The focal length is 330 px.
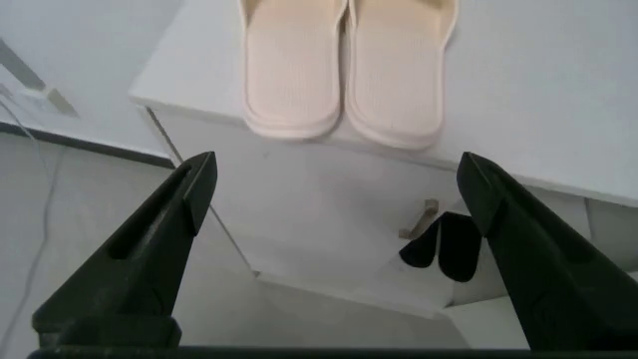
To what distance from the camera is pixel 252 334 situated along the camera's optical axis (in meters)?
0.787

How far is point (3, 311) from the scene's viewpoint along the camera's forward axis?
796 millimetres

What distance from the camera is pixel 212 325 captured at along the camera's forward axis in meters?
0.795

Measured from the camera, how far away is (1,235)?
0.873 m

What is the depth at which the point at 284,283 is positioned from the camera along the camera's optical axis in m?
0.824

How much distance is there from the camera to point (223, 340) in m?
0.785

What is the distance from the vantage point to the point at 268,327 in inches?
31.13

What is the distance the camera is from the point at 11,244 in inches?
33.99

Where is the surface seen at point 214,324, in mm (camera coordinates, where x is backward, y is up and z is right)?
(-795, -360, -255)

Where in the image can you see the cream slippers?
[393,75]
